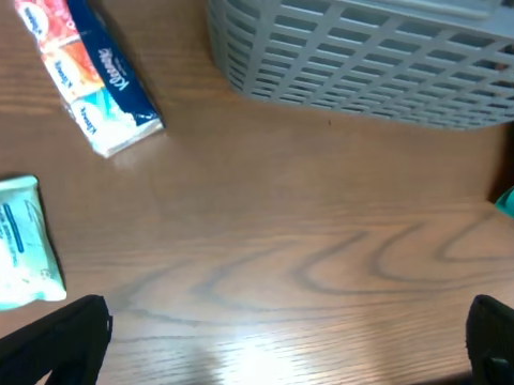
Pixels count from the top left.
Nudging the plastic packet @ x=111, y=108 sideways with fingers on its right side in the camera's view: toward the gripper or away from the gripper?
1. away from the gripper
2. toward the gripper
1.
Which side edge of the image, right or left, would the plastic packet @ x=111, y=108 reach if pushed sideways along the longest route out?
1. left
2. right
2.
